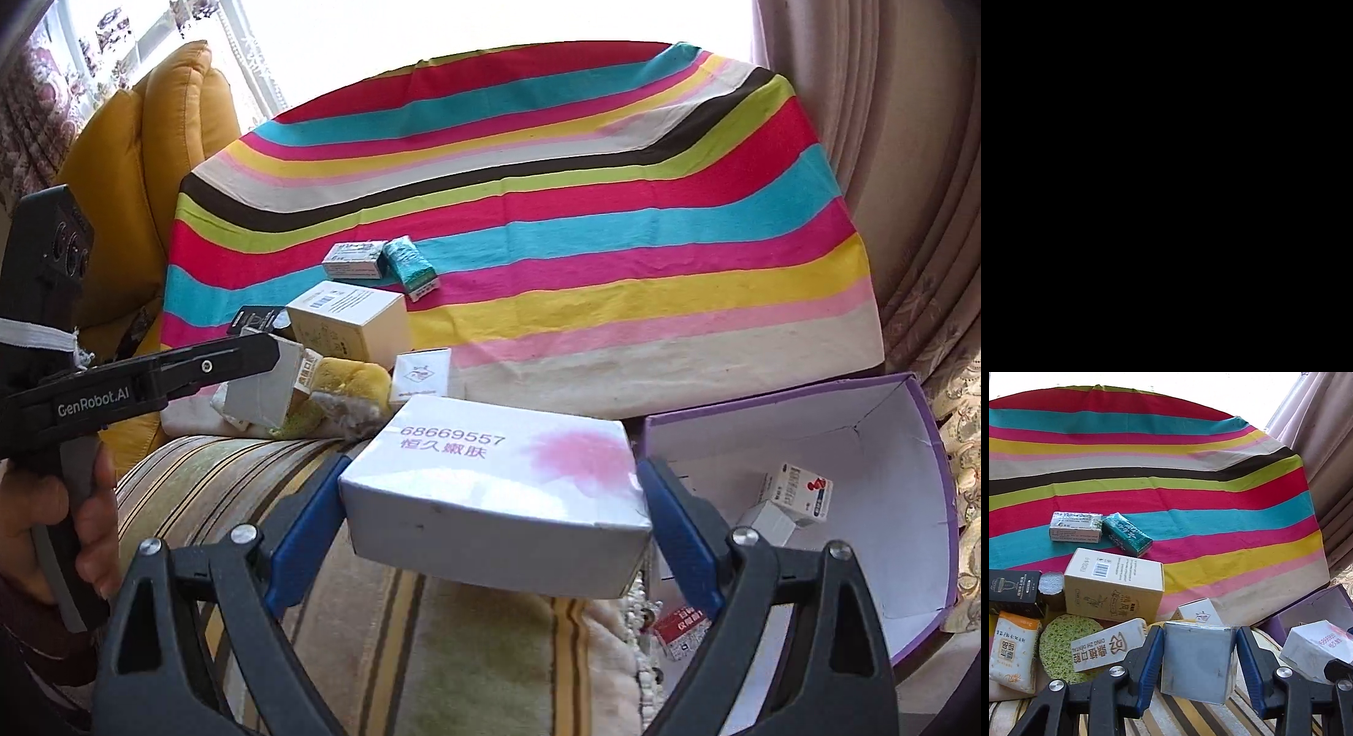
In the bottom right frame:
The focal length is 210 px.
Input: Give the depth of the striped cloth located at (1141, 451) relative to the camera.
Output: About 19.5 in.
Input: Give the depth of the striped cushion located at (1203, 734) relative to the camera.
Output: About 4.4 in.
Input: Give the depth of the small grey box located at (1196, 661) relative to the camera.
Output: About 3.7 in.
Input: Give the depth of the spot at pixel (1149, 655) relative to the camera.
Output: About 3.4 in.
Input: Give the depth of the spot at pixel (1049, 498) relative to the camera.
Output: About 12.2 in.
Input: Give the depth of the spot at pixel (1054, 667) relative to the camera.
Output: About 6.3 in.
